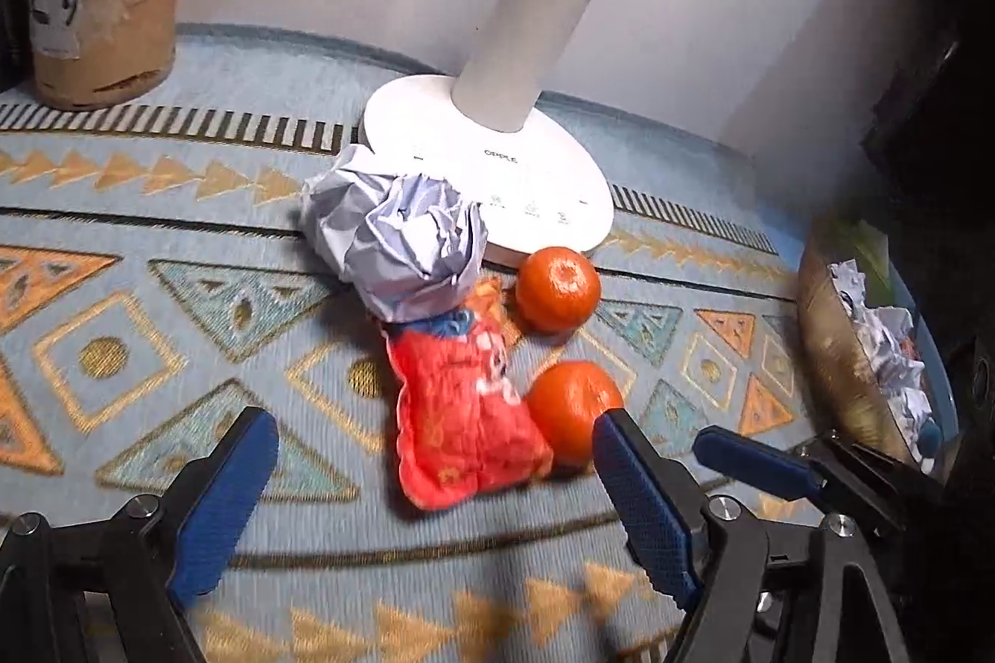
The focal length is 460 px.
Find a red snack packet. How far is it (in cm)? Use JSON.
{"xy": [468, 438], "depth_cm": 14.2}
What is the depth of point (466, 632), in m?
0.118
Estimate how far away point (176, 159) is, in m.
0.192
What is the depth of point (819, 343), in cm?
23.8
